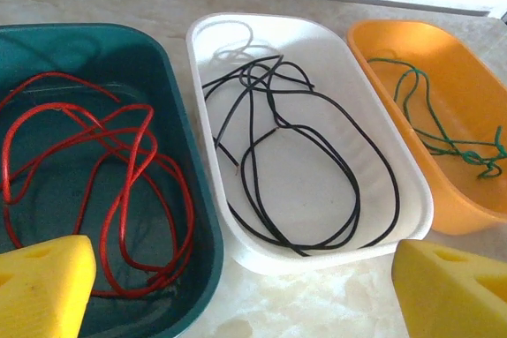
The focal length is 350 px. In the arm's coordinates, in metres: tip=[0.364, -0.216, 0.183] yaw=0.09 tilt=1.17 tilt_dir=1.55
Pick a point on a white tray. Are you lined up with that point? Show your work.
White tray: at (308, 196)
Spot straight below the gripper: (189, 328)
Error right in the picture ≈ 0.102 m
Error up in the picture ≈ 0.118 m
Picture right, in the arm's axes = (cos(yaw), sin(yaw)) = (cos(0.09), sin(0.09)) = (0.996, 0.090)
Picture up, in the arm's axes = (-sin(yaw), cos(yaw)) = (-0.090, 0.996)
Move = error right × picture right + error up × picture up = 0.102 × (0.996, 0.090) + 0.118 × (-0.090, 0.996) = (0.091, 0.127) m
Goal = tip + move = (0.364, -0.216) + (0.091, 0.127) = (0.455, -0.089) m
Distance to move = √(0.091² + 0.127²) = 0.156 m
Lined up (within 0.02 m)? 0.156 ≥ 0.02, so no
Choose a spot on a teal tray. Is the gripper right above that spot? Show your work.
Teal tray: at (117, 57)
Spot straight below the gripper: (189, 328)
Error right in the picture ≈ -0.082 m
Error up in the picture ≈ 0.212 m
Picture right, in the arm's axes = (cos(yaw), sin(yaw)) = (cos(0.09), sin(0.09)) = (0.996, 0.090)
Picture up, in the arm's axes = (-sin(yaw), cos(yaw)) = (-0.090, 0.996)
Move = error right × picture right + error up × picture up = -0.082 × (0.996, 0.090) + 0.212 × (-0.090, 0.996) = (-0.101, 0.204) m
Goal = tip + move = (0.364, -0.216) + (-0.101, 0.204) = (0.263, -0.012) m
Distance to move = √((-0.101)² + 0.204²) = 0.228 m
Lined up (within 0.02 m)? 0.228 ≥ 0.02, so no
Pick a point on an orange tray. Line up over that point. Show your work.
Orange tray: at (472, 103)
Spot straight below the gripper: (189, 328)
Error right in the picture ≈ 0.303 m
Error up in the picture ≈ 0.246 m
Picture right, in the arm's axes = (cos(yaw), sin(yaw)) = (cos(0.09), sin(0.09)) = (0.996, 0.090)
Picture up, in the arm's axes = (-sin(yaw), cos(yaw)) = (-0.090, 0.996)
Move = error right × picture right + error up × picture up = 0.303 × (0.996, 0.090) + 0.246 × (-0.090, 0.996) = (0.280, 0.272) m
Goal = tip + move = (0.364, -0.216) + (0.280, 0.272) = (0.644, 0.056) m
Distance to move = √(0.280² + 0.272²) = 0.390 m
Lined up to begin with (within 0.02 m)? 0.390 ≥ 0.02, so no
